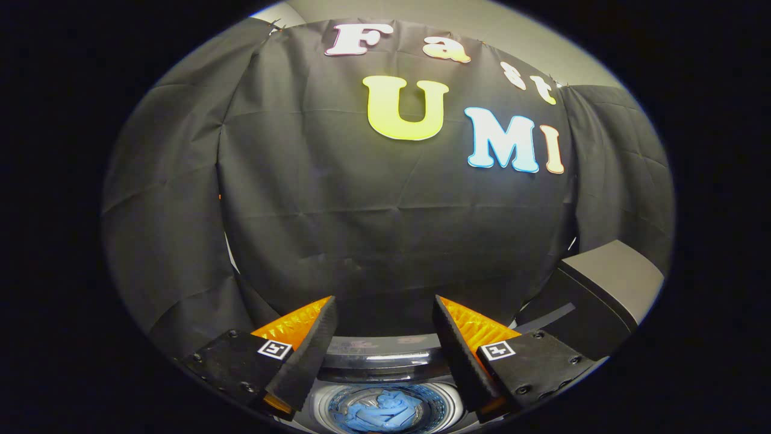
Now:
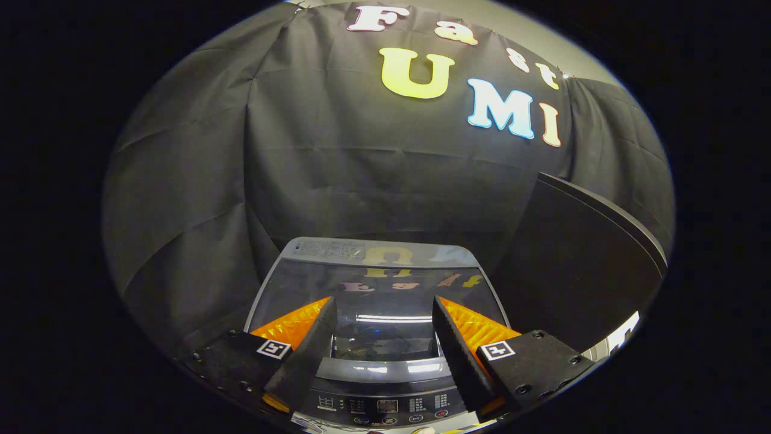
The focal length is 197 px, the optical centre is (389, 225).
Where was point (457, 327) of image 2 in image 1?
on the gripper
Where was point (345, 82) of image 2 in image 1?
[325, 129]
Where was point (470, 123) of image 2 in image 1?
[471, 165]
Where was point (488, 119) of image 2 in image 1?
[490, 156]
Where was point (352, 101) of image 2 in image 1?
[336, 153]
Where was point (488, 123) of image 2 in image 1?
[490, 161]
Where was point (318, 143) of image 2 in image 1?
[302, 207]
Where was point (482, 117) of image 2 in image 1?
[483, 156]
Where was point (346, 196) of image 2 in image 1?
[341, 262]
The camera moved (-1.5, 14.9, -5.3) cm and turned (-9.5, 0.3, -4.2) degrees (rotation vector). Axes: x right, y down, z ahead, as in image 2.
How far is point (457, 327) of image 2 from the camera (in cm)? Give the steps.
In image 1: it moves with the camera, so can't triangulate
Depth by eye ≈ 9.9 cm
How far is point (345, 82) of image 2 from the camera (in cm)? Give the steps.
In image 1: (325, 129)
Lens distortion: too large to triangulate
Depth by eye ≈ 52.1 cm
